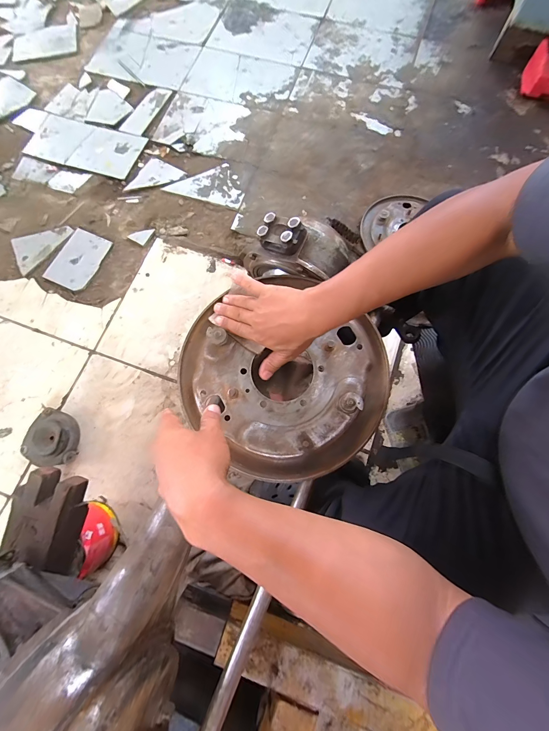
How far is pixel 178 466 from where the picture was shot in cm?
25.7

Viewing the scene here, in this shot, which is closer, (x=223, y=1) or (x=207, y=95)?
(x=207, y=95)

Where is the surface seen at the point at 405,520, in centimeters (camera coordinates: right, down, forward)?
(14.1, 16.7, 31.6)

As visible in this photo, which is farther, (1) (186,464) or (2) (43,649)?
(2) (43,649)

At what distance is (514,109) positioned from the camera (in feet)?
3.28

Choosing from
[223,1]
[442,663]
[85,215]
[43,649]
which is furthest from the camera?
[223,1]

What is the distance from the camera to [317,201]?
0.91 metres

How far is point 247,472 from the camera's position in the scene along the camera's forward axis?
0.41m

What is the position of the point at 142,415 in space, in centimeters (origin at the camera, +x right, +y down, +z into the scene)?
(-35.0, 13.2, 77.9)

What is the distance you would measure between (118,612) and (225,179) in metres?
1.10

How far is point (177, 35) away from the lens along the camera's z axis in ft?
3.73

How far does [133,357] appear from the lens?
0.82 meters

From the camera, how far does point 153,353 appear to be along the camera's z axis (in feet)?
2.69

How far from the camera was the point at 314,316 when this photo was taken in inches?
13.62

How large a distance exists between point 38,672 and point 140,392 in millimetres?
552

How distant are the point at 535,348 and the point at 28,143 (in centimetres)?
153.6

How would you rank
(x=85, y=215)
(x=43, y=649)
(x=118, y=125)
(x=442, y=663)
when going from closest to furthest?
(x=442, y=663)
(x=43, y=649)
(x=85, y=215)
(x=118, y=125)

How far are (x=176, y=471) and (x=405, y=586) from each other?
202 millimetres

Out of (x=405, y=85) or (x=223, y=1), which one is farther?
(x=223, y=1)

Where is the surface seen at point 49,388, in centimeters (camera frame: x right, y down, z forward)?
(-61.1, 6.3, 79.7)

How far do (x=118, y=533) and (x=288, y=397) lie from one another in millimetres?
515

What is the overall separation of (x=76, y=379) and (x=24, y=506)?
0.37 meters

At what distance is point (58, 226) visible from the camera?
0.93 metres
